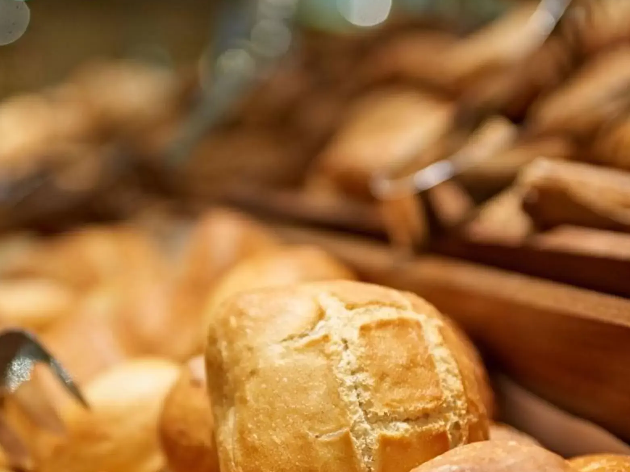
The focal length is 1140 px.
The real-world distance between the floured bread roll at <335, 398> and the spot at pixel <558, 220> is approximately 160 mm.
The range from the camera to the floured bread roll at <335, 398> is 384 mm.
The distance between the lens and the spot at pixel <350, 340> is 395 mm.
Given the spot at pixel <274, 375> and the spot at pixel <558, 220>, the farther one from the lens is the spot at pixel <558, 220>.
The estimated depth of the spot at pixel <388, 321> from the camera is 404 mm.
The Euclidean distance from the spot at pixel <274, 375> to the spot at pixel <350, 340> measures 29 mm.
